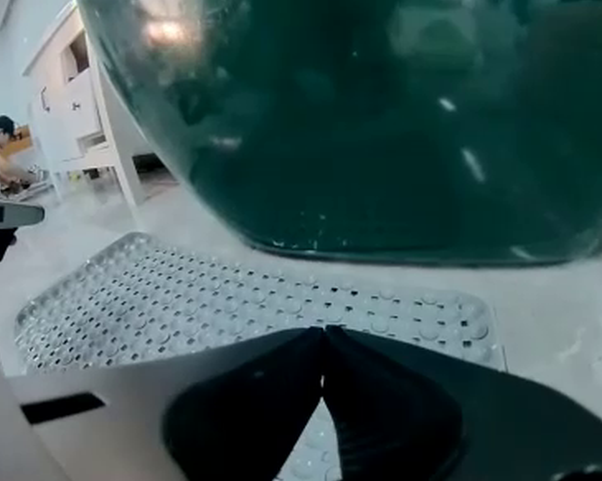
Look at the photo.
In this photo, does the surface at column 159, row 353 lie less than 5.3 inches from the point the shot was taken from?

nope

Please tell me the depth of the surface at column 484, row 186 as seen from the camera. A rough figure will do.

10 inches

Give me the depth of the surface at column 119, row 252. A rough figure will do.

19 inches

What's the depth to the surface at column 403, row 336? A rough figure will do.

10 inches

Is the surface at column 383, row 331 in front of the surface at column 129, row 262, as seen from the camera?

yep

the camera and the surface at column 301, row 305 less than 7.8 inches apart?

nope

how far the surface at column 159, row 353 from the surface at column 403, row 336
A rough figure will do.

12 inches

